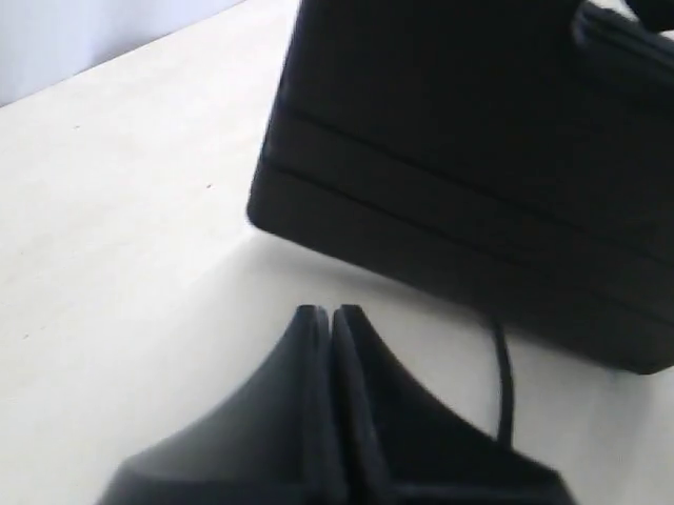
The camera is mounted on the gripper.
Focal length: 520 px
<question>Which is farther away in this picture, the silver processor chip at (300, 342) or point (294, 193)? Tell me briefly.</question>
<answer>I can't spot any silver processor chip.</answer>
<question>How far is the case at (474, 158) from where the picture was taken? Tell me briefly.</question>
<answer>Depth: 217 millimetres.</answer>
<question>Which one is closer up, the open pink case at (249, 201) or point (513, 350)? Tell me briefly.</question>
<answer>I don't see the open pink case anywhere in the frame.</answer>
